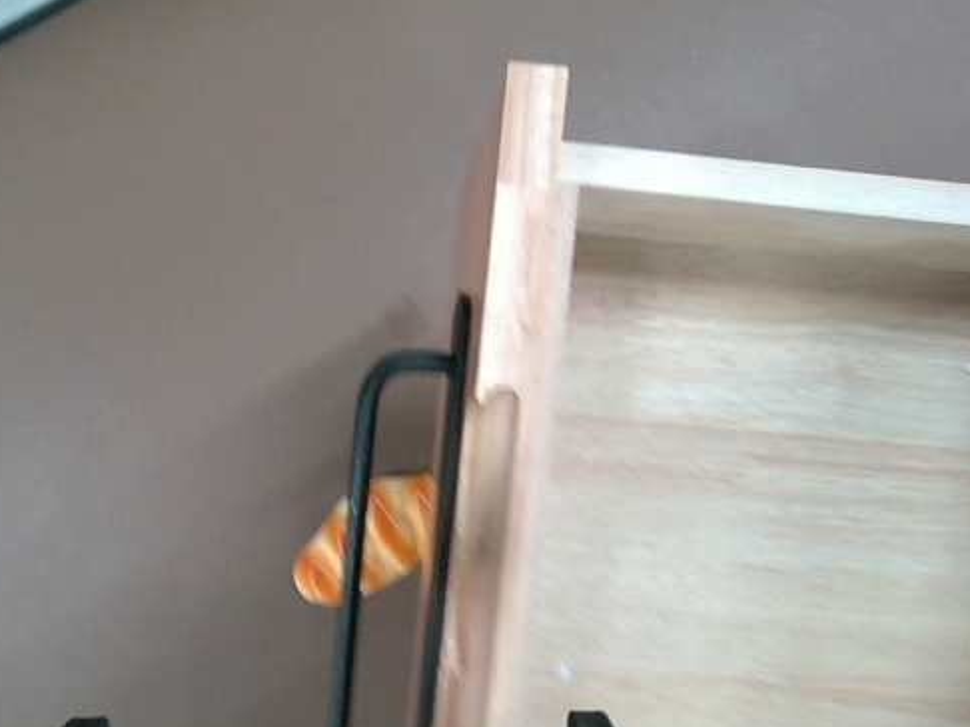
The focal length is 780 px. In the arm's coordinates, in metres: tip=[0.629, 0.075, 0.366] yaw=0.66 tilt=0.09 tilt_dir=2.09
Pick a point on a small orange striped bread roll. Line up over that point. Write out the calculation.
Small orange striped bread roll: pixel (400, 500)
Going straight down, the gripper lands at: (352, 559)
Error right in the image ≈ 0.024 m
Error up in the image ≈ -0.012 m (measured parallel to the ground, though from here the point appears above the landing spot)
Image right, in the arm's axes = (cos(yaw), sin(yaw)) = (cos(0.66), sin(0.66)) = (0.790, 0.613)
Image up, in the arm's axes = (-sin(yaw), cos(yaw)) = (-0.613, 0.790)
Move = error right × image right + error up × image up = 0.024 × (0.790, 0.613) + (-0.012) × (-0.613, 0.790) = (0.026, 0.005) m
Target = tip + move = (0.629, 0.075) + (0.026, 0.005) = (0.655, 0.080) m
Length of the move = √(0.026² + 0.005²) = 0.026 m
Lined up before the move (within 0.02 m)? 0.026 ≥ 0.02, so no
